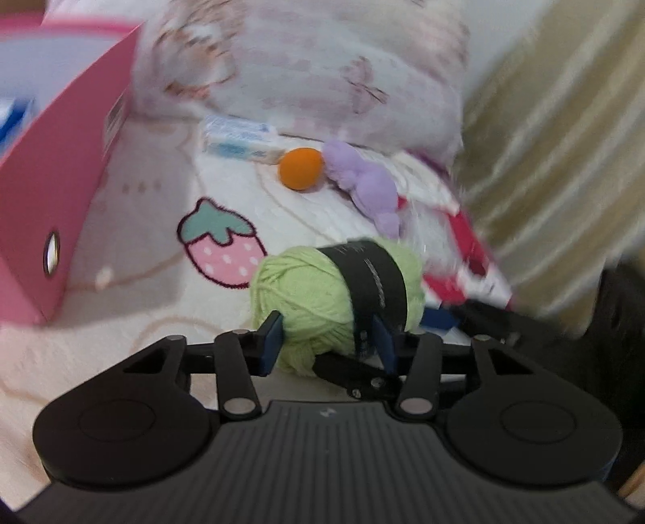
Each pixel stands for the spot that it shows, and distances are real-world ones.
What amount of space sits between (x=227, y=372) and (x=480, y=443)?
65 mm

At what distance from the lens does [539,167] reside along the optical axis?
0.597 m

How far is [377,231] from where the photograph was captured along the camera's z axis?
307 mm

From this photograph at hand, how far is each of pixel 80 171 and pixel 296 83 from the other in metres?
0.248

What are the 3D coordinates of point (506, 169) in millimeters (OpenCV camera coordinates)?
(475, -207, 667)

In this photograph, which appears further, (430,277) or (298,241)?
(430,277)

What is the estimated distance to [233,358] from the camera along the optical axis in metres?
0.082

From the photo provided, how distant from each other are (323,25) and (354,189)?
206 millimetres

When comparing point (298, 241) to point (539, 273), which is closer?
point (298, 241)

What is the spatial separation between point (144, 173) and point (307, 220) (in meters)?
0.149

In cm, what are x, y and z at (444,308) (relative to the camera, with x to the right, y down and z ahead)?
(8.4, 4.2, 19.7)

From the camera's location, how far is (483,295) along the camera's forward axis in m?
0.323

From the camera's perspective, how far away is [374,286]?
0.160 metres

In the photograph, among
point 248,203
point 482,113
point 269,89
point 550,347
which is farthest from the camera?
point 482,113

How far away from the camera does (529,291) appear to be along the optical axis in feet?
1.852

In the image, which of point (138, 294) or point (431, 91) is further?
point (431, 91)

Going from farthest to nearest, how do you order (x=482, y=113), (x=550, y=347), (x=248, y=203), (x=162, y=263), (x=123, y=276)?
(x=482, y=113), (x=248, y=203), (x=162, y=263), (x=123, y=276), (x=550, y=347)

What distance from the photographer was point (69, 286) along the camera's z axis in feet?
0.437

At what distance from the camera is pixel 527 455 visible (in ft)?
0.123

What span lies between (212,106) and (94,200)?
0.519ft

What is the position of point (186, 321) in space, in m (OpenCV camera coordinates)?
(-0.083, 0.044, 0.163)

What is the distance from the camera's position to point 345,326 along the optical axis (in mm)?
149

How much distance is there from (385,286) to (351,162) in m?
0.168
